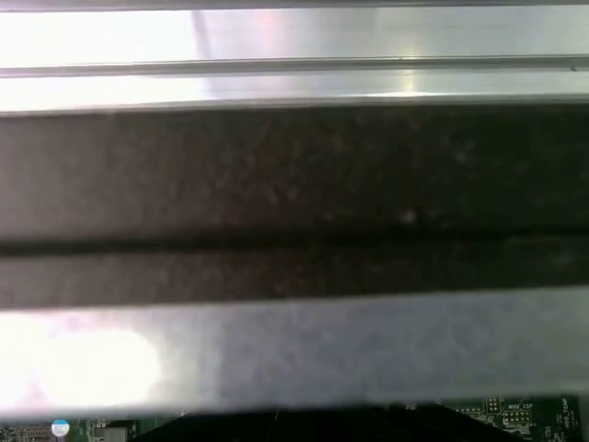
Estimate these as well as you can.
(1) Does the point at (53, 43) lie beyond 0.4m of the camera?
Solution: No
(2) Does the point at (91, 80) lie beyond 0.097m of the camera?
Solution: Yes
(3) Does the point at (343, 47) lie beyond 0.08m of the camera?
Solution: Yes
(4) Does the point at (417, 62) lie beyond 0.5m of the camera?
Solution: No
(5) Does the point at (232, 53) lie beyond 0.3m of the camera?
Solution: No
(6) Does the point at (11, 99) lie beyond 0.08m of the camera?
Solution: Yes
